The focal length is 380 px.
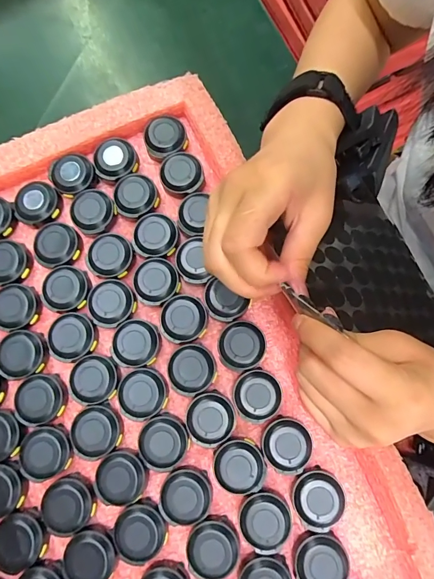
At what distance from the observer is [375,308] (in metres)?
0.243

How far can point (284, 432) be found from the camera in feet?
0.720

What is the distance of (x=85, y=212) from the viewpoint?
0.249 metres

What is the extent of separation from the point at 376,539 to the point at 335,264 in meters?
0.162

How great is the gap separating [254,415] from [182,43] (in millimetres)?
355

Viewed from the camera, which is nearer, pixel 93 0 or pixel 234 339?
pixel 234 339

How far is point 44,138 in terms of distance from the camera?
25.9cm

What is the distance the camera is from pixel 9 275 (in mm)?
244

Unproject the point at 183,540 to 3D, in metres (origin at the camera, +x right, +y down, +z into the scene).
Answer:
(-0.019, 0.146, 0.220)

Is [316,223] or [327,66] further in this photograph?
[327,66]

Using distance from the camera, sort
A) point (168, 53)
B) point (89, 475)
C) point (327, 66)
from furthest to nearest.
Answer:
point (168, 53)
point (327, 66)
point (89, 475)

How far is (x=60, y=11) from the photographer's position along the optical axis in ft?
1.273

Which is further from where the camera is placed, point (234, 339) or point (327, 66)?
point (327, 66)

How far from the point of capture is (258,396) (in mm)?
224

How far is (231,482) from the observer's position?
0.697 ft

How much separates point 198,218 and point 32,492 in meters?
0.195

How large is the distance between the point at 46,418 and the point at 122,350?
60mm

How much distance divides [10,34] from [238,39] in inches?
9.11

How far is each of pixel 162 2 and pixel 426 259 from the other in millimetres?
355

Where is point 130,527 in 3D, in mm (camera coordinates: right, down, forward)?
(-48, 133, 211)

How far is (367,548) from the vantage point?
214mm

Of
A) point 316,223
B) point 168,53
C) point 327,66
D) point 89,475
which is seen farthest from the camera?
point 168,53

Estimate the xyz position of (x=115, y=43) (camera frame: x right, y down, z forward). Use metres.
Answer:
(-0.099, -0.240, 0.370)
